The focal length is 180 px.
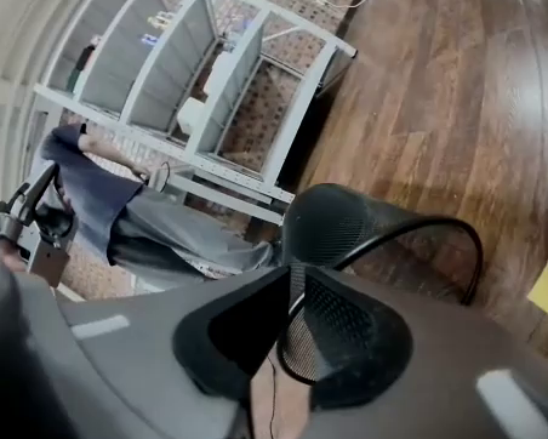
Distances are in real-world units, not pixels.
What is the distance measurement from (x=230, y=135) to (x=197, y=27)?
2.702 ft

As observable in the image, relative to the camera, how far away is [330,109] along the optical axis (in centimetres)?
87.4

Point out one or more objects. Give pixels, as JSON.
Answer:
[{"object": "wood floor", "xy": [496, 56]}, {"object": "black mesh wastebasket", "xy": [330, 218]}]

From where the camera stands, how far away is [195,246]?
67.8cm

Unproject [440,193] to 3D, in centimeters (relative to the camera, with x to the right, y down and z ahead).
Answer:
(26.8, -3.0, 22.3)

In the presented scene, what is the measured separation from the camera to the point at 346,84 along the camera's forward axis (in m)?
0.74

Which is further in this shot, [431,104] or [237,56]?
[237,56]

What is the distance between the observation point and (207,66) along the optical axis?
3.740 feet

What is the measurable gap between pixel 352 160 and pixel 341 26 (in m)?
1.69

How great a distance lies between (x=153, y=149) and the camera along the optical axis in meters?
1.35

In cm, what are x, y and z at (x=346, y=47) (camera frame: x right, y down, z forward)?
(38.4, -94.5, 68.4)

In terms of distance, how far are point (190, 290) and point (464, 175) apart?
0.35 meters

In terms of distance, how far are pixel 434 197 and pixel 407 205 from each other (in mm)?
56

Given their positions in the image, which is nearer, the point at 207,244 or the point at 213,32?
the point at 207,244

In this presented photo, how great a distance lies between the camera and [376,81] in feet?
1.54

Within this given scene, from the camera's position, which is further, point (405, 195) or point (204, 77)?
point (204, 77)

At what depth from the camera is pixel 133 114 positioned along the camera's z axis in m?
0.76

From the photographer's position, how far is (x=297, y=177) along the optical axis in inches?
40.96
